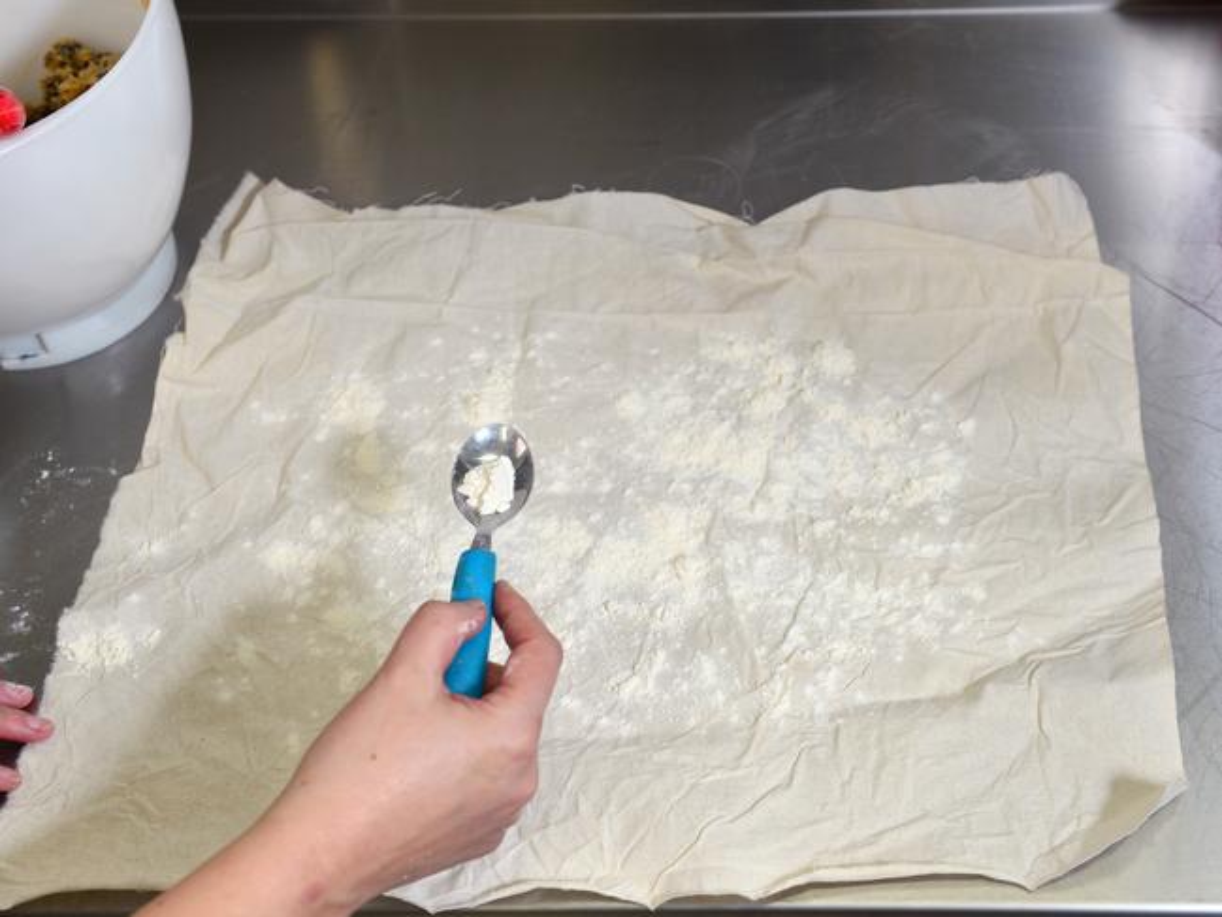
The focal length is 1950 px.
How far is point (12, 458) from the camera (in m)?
1.239
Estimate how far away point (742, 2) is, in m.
1.540
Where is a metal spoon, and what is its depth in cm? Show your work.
Pixel: (481, 546)
Endpoints: (464, 693), (499, 424)
Span in the image = sqrt((499 - 464)^2 + (693 - 424)^2) = 271 px
Real span: about 14.0 cm
Distance from the camera = focal length * real span / span in the image = 1950 * 14.0 / 271 = 100.7 cm
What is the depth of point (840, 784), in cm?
105.9
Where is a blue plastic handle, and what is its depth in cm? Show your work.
Pixel: (477, 646)
Endpoints: (467, 695), (479, 548)
Span in the image = sqrt((479 - 467)^2 + (695 - 548)^2) = 147 px
Real span: about 7.5 cm
Distance from the camera = focal length * real span / span in the image = 1950 * 7.5 / 147 = 99.5 cm
